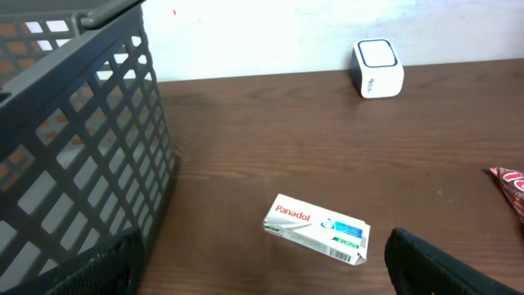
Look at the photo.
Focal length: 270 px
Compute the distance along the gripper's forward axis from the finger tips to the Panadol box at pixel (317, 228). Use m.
0.186 m
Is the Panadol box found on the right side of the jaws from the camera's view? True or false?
true
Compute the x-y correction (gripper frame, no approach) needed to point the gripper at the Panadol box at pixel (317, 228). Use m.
0.066 m to the right, 0.166 m down
